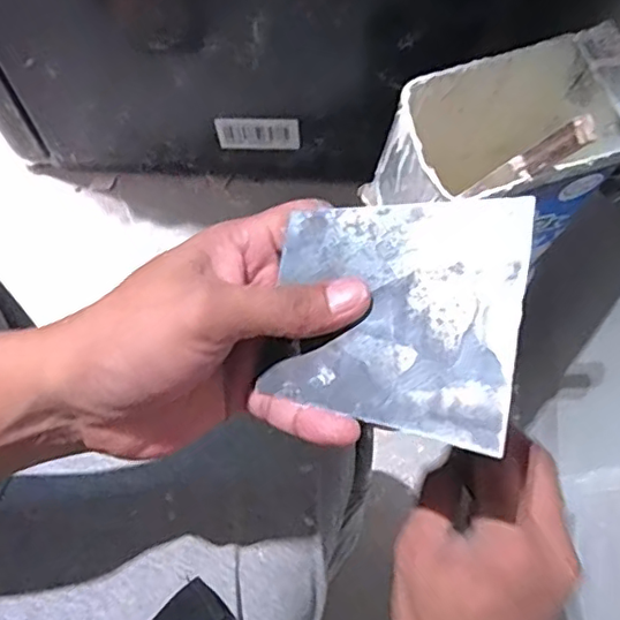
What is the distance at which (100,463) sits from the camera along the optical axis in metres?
0.403

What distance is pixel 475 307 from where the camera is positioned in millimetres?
244

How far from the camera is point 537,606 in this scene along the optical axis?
0.940 ft

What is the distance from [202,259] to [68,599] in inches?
9.39

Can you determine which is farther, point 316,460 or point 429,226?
point 316,460

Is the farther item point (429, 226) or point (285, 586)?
point (285, 586)

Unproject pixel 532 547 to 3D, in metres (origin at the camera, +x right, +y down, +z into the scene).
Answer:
(0.098, 0.104, 0.283)

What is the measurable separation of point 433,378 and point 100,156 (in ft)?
2.416

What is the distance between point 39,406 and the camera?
249mm

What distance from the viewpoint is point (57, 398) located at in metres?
0.244

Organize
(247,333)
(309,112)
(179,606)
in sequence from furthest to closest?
(309,112), (179,606), (247,333)

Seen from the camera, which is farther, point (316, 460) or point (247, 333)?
point (316, 460)

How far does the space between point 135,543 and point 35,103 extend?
1.995ft

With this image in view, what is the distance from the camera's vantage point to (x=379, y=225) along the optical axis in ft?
0.877

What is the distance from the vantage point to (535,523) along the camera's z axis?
0.952 feet

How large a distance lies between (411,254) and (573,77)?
1.109ft

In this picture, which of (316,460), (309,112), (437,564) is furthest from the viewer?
(309,112)

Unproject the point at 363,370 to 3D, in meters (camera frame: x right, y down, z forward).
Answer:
(0.021, 0.024, 0.253)

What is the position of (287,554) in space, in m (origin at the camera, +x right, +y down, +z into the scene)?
(-0.013, 0.143, 0.378)

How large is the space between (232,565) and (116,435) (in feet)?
0.468

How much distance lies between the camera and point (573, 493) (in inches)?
22.86

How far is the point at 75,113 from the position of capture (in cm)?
78.9

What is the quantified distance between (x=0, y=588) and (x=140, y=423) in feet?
0.636
